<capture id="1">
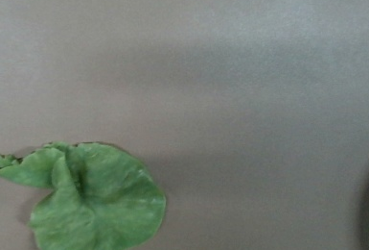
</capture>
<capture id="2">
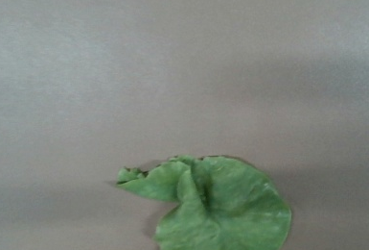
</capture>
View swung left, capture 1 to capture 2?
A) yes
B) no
A) yes
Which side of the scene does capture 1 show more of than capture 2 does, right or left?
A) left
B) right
B) right
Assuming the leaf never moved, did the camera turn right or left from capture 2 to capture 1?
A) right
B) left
A) right
